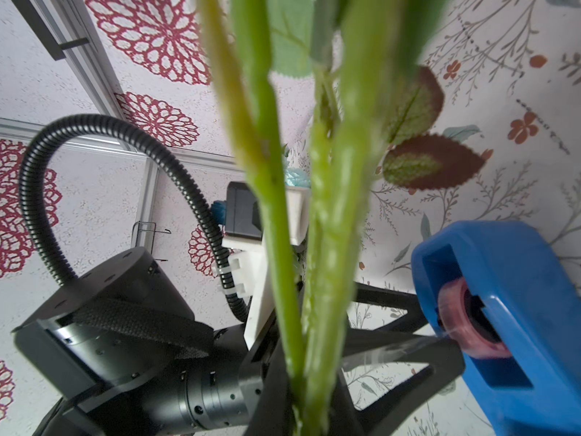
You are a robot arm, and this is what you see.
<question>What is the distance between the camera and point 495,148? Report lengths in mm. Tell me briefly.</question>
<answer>The depth of point 495,148 is 156 millimetres.</answer>
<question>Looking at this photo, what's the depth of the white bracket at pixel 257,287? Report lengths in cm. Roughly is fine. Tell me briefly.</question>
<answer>The camera sees the white bracket at pixel 257,287 at a depth of 14 centimetres.</answer>
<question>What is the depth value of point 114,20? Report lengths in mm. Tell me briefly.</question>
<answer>Seen from the camera, point 114,20 lies at a depth of 379 millimetres.</answer>
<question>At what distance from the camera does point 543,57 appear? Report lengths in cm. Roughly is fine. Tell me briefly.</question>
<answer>Point 543,57 sits 13 centimetres from the camera.</answer>
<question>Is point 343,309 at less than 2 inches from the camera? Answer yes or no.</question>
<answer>no</answer>
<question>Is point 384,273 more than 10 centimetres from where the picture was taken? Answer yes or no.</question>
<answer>yes</answer>
